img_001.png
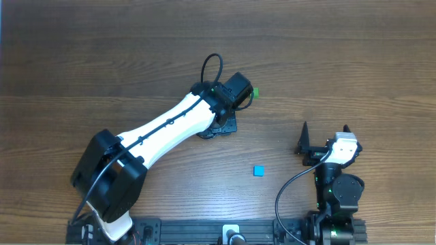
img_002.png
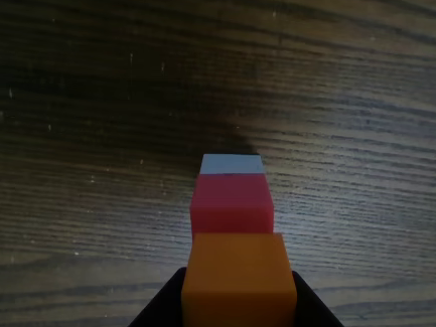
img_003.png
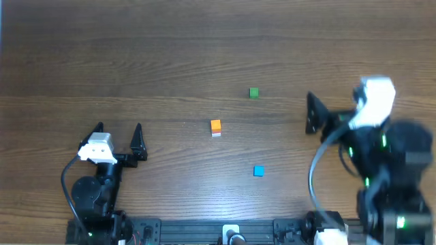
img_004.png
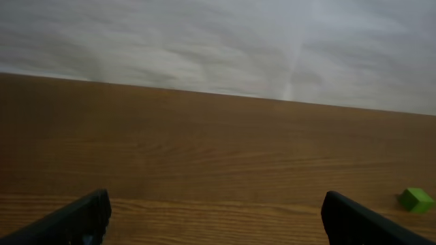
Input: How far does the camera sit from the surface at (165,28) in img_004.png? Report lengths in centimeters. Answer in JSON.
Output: {"value_cm": 55.0}
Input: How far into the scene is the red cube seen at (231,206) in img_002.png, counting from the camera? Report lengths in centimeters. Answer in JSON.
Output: {"value_cm": 10.4}
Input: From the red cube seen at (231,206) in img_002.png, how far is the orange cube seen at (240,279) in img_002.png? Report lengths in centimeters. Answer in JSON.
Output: {"value_cm": 3.0}
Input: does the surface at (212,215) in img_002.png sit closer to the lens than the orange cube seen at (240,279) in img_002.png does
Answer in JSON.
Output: {"value": false}
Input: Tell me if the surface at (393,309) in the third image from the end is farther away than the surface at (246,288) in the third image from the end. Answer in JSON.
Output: {"value": true}
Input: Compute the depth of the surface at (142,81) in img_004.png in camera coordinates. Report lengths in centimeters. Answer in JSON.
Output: {"value_cm": 62.1}
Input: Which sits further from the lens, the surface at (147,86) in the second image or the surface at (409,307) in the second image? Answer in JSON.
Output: {"value": "surface at (409,307) in the second image"}
